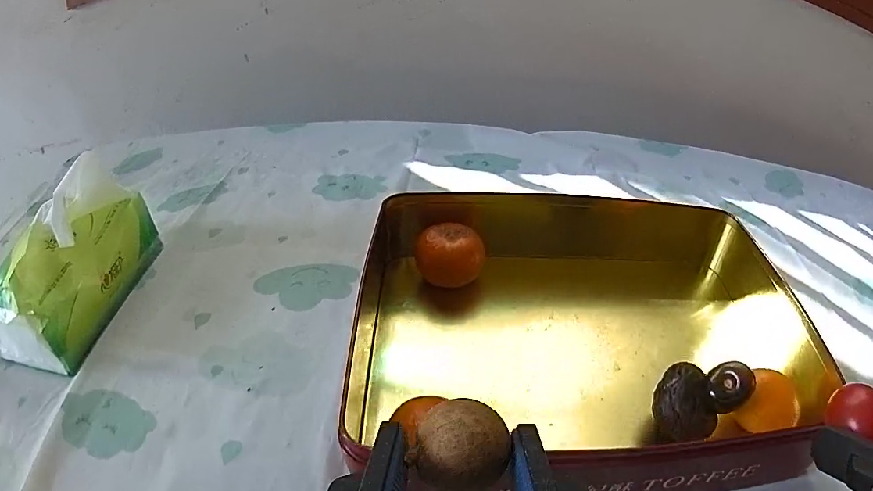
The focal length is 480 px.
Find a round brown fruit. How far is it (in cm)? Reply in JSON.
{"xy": [461, 443], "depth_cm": 11.0}
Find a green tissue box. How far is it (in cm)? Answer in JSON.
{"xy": [74, 278], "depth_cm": 23.2}
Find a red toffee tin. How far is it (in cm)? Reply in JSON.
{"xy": [649, 482], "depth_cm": 17.6}
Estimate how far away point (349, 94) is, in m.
0.592
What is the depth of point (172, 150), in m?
0.459
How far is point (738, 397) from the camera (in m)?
0.192
